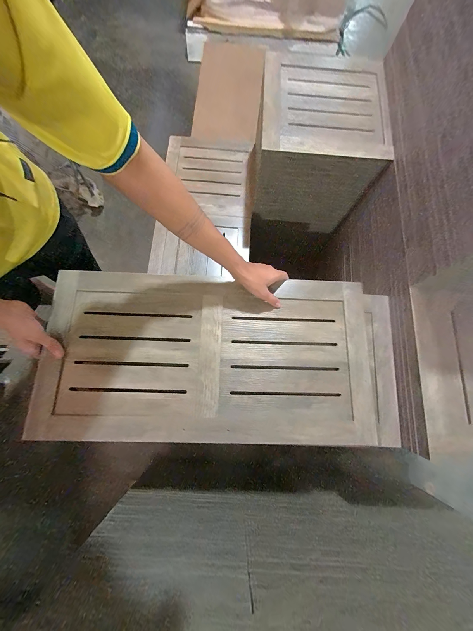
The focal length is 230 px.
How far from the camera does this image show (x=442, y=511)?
0.812 m

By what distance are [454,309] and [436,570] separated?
0.761m

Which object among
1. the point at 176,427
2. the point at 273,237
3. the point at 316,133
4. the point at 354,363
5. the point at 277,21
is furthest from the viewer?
the point at 277,21

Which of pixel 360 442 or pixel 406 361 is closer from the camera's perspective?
pixel 360 442

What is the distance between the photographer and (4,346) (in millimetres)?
1235

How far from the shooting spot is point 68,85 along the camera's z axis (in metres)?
0.213

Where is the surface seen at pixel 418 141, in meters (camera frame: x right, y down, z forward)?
(0.484, -0.464, 0.600)

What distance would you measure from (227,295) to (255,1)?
2.252m

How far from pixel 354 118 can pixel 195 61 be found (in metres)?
1.662

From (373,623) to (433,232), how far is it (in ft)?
2.879

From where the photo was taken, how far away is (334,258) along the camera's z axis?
35.77 inches

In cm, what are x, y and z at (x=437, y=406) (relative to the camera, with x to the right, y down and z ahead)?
(45.6, 20.7, 51.3)

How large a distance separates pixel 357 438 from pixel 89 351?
0.646m

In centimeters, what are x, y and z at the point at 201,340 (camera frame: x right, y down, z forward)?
(-8.4, 6.0, 54.5)

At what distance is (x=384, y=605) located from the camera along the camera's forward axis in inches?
18.77

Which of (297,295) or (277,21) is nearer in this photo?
(297,295)

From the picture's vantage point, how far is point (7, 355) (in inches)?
48.71

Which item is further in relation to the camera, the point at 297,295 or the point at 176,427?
the point at 297,295

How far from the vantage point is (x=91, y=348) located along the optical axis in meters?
0.525

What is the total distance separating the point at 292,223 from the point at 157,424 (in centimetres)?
87.9

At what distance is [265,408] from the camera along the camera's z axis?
517mm

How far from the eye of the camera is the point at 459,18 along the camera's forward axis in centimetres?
48.0

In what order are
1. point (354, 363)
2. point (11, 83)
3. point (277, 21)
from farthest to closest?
point (277, 21)
point (354, 363)
point (11, 83)
